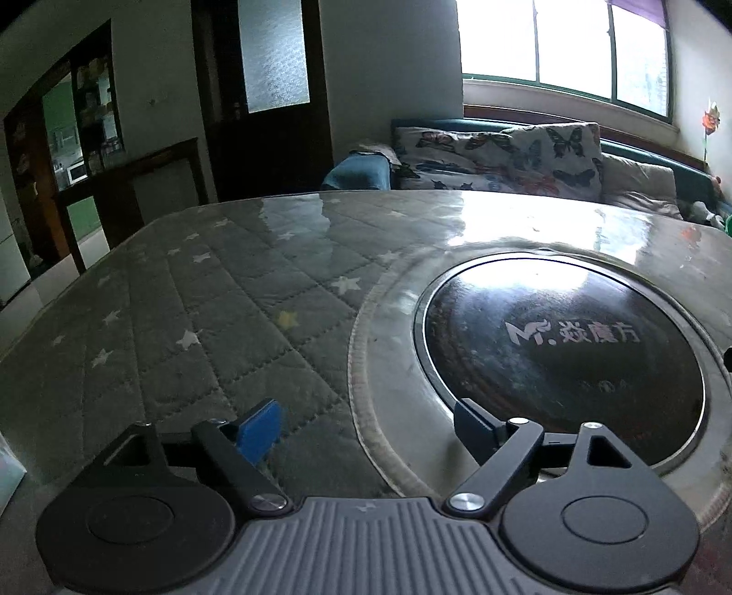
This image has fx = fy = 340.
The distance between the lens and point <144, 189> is 2.05 meters.
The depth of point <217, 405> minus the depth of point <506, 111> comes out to -1.58 meters.
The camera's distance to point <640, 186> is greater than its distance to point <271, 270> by 1.05 meters.
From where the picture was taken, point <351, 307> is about 0.25 meters away.
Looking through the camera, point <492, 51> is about 1.84 meters away.
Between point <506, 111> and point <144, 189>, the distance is 2.65 meters.
